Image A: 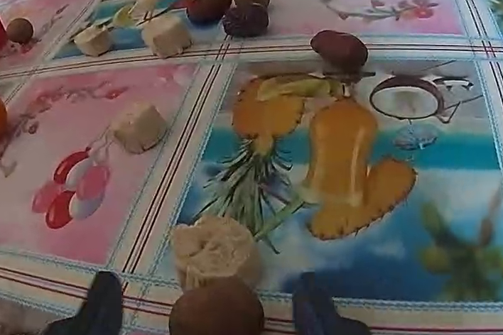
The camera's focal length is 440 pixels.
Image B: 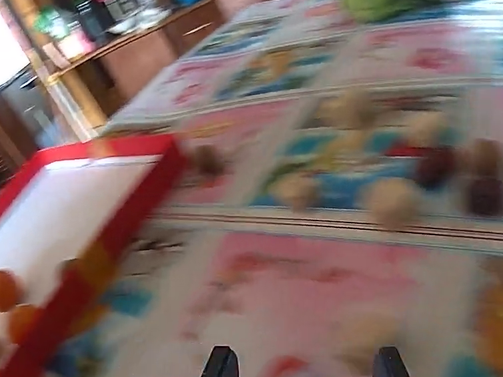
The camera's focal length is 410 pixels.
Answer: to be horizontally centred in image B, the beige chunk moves left.
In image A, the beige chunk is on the left.
